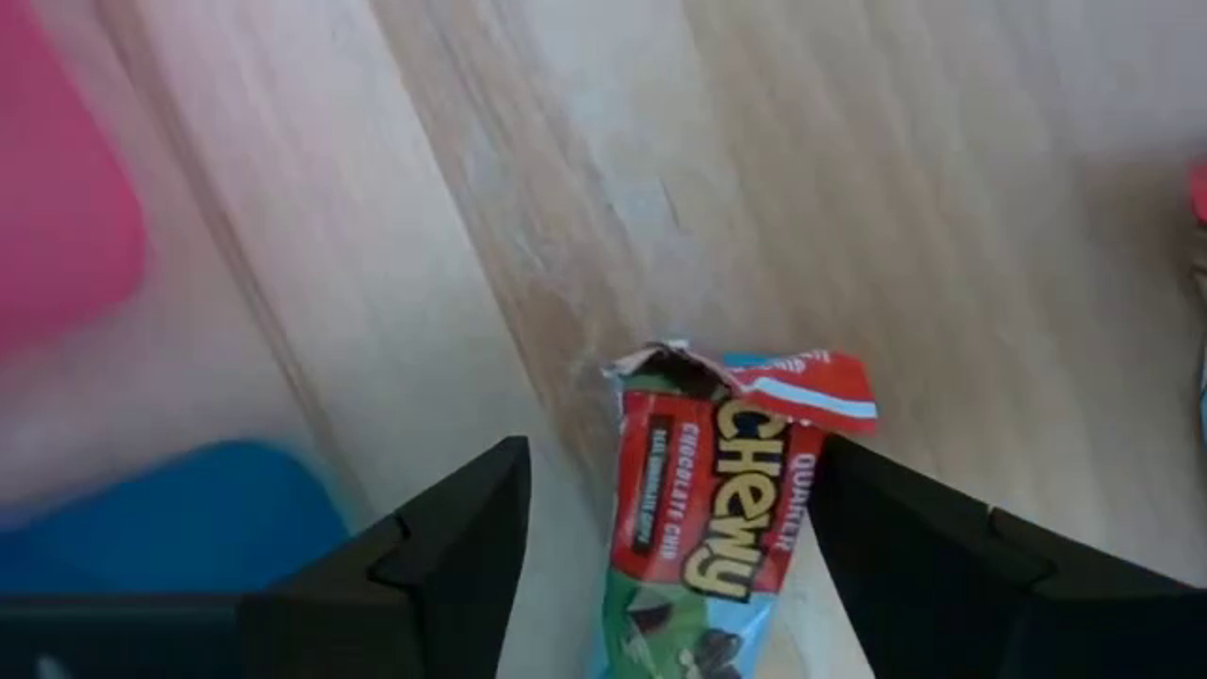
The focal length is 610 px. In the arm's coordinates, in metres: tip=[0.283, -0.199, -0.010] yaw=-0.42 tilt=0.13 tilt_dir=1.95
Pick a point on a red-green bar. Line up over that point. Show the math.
Red-green bar: pixel (708, 529)
Where the gripper would land: (665, 452)
Gap right in the image: about 0.007 m
Gap up in the image: about 0.000 m
Image right, in the arm's axes = (cos(yaw), sin(yaw)) = (cos(-0.42), sin(-0.42)) = (0.913, -0.408)
Image up, in the arm's axes = (-sin(yaw), cos(yaw)) = (0.408, 0.913)
Move = gap right * image right + gap up * image up = 0.007 * (0.913, -0.408) + 0.000 * (0.408, 0.913) = (0.006, -0.003) m
Goal = tip + move = (0.283, -0.199) + (0.006, -0.003) = (0.289, -0.202) m
Distance to move = sqrt(0.006^2 + (-0.003)^2) = 0.007 m
Lined up to begin with (within 0.02 m)? 0.007 < 0.02, so yes
